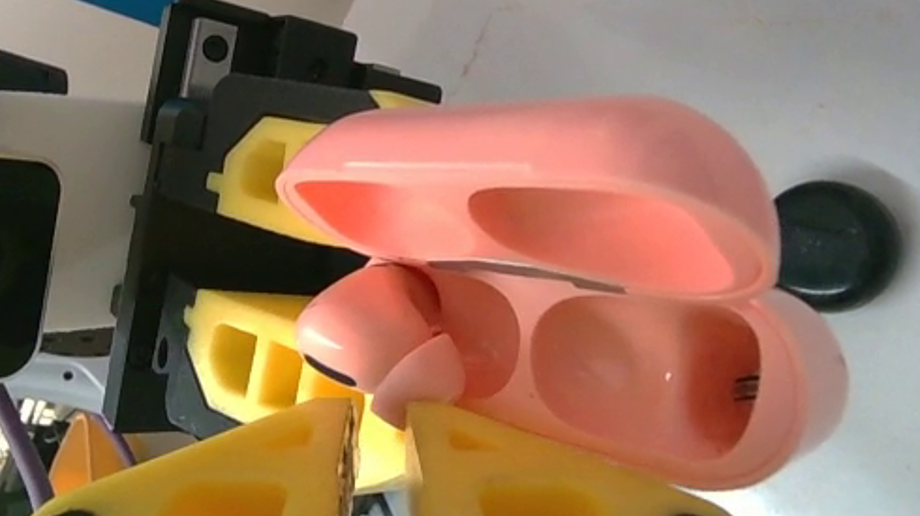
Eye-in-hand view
If a sideways scanning beam hits the pink earbud seen at [370, 323] after the black disc, is it travelling toward the right or left?
left
If a cloth is pulled across the picture starting from the right edge, which gets covered first: the black disc or the pink earbud seen at [370, 323]?
the black disc
With x growing to the right, is centre_x minus the pink charging case seen at [658, 385]'s x less than zero?
yes
Does the black disc miss out on being the less distant of it and the pink earbud seen at [370, 323] from the lens?
yes
